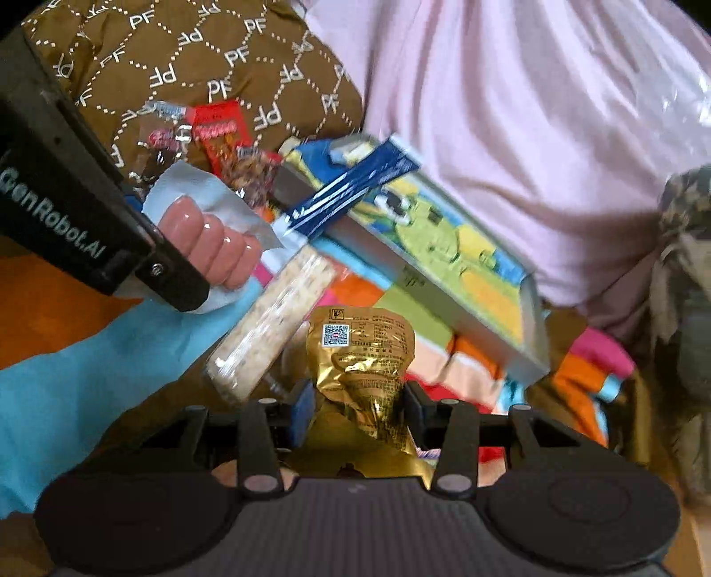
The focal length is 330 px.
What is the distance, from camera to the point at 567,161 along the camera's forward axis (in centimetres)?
42.7

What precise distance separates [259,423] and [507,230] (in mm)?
503

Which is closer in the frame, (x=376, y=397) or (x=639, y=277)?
(x=376, y=397)

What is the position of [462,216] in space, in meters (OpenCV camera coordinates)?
(0.165, -0.145, 0.486)

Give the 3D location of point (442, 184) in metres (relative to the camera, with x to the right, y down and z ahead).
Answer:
(0.133, -0.195, 0.481)

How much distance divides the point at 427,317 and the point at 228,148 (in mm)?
263

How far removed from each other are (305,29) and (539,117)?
1.289 feet

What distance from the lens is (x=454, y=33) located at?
389mm

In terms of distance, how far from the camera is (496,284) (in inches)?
17.40

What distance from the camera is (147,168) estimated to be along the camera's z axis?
21.2cm

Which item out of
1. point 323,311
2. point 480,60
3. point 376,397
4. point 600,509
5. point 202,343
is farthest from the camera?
point 480,60

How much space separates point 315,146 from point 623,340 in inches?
22.91

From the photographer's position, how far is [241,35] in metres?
0.286

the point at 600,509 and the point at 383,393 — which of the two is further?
the point at 383,393

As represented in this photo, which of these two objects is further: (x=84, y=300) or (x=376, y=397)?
(x=84, y=300)

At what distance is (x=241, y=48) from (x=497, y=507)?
456mm

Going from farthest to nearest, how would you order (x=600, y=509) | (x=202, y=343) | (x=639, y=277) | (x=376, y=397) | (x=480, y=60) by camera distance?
(x=639, y=277) > (x=480, y=60) > (x=202, y=343) > (x=376, y=397) > (x=600, y=509)

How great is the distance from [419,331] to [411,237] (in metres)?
0.143

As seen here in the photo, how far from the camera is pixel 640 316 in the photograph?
434 millimetres

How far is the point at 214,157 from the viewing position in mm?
271

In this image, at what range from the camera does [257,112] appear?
0.307 metres

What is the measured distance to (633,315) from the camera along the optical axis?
1.442ft

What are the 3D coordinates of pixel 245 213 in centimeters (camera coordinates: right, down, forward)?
(-5.2, -4.4, 14.2)
